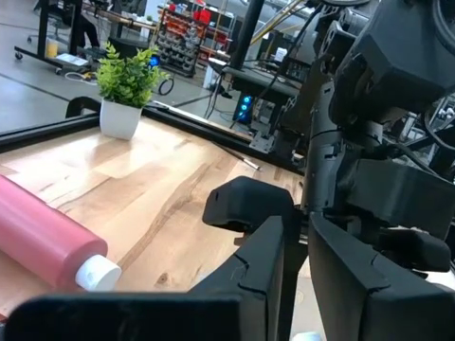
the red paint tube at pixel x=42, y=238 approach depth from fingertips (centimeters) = 11.5
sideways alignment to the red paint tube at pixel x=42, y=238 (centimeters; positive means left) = 19.4
